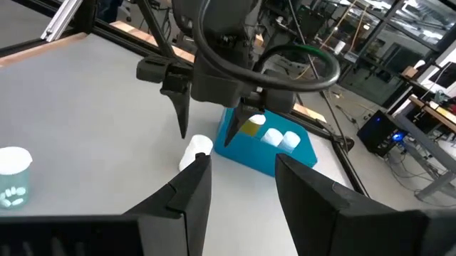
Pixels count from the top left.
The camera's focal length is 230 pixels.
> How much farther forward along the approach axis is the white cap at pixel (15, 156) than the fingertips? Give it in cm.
9.2 centimeters from the fingertips.
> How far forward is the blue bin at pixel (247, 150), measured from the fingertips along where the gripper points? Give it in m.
0.283 meters.
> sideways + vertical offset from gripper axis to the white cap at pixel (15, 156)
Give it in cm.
You'd move 20.5 centimeters to the left and 4.2 centimeters down.
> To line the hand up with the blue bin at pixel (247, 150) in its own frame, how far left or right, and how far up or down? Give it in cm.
The alignment correction needed for the blue bin at pixel (247, 150) in the gripper frame is 2.5 centimeters to the right and 12.8 centimeters down.
